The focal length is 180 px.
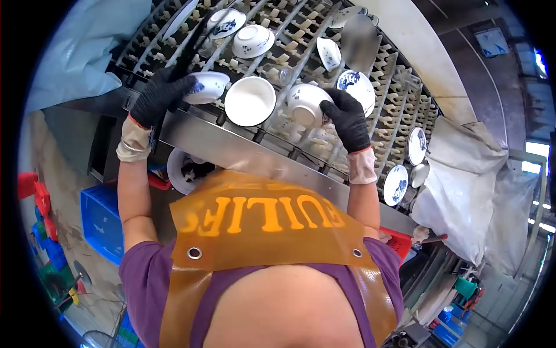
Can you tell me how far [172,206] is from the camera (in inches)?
8.27

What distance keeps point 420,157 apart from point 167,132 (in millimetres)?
892

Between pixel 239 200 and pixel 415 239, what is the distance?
92.8cm

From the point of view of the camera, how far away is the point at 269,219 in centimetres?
20.7

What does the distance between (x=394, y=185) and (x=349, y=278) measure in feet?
1.817

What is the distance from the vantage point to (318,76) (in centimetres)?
45.8

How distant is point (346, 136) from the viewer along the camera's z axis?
310mm

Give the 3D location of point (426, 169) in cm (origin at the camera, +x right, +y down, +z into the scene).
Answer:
(55.2, -1.3, 57.1)

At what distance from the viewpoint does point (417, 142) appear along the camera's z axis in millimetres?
587

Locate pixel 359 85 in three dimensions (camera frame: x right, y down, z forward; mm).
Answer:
(207, -262, 460)

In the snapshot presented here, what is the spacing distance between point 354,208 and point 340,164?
200 mm

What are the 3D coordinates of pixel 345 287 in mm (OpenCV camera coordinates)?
(55, 115, 145)

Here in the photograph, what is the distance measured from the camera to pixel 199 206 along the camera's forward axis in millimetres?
213

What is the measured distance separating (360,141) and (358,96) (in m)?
0.255

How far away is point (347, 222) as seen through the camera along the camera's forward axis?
0.252 metres

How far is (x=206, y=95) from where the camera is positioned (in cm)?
26.9

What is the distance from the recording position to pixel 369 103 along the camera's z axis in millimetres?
482
